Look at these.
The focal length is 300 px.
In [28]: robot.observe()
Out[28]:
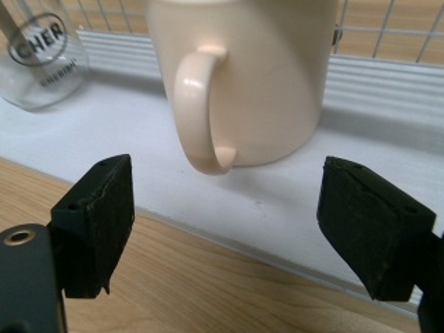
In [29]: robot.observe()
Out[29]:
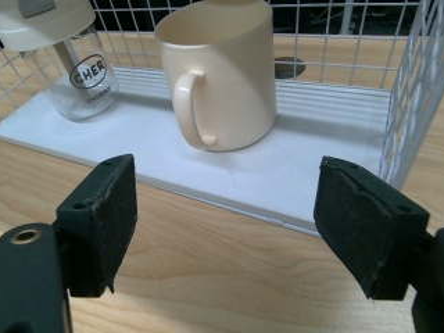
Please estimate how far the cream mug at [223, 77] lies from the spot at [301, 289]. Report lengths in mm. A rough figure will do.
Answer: 138 millimeters
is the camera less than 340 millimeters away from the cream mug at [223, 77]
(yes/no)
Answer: yes
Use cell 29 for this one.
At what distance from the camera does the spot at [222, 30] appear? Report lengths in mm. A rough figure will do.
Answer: 226 millimeters
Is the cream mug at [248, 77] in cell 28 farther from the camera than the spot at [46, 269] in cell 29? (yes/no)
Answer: yes
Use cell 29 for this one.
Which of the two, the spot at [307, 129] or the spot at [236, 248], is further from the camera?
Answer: the spot at [307, 129]
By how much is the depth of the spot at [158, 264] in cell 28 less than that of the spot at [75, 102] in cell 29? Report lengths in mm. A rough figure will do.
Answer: 128 millimeters
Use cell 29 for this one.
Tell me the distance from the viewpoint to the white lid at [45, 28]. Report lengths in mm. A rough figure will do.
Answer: 230 millimeters
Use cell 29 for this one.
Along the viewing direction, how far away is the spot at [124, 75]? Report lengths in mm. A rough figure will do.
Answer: 364 millimeters
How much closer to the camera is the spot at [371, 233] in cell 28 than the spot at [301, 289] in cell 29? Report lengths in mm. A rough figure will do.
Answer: 102 millimeters
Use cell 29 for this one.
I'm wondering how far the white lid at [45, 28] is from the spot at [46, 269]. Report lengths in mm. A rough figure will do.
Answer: 243 millimeters
